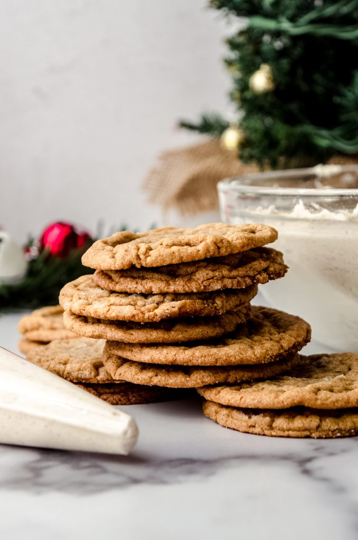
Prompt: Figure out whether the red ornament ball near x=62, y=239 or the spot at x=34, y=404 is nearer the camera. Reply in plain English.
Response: The closer one is the spot at x=34, y=404.

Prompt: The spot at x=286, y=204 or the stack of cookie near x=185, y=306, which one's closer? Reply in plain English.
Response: The closer one is the stack of cookie near x=185, y=306.

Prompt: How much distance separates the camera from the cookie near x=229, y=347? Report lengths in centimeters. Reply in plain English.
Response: Roughly 36.8 centimeters from the viewpoint.

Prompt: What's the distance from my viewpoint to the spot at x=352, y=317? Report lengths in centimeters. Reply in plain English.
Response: It's 44.0 centimeters away.

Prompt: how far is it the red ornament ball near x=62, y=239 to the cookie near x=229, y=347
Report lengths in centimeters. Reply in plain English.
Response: It's about 25.9 centimeters.

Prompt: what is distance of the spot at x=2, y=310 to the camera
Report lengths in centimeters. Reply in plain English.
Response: Looks like 56.6 centimeters.

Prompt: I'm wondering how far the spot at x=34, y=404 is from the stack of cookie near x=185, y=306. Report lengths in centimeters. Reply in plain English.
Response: Approximately 6.7 centimeters.

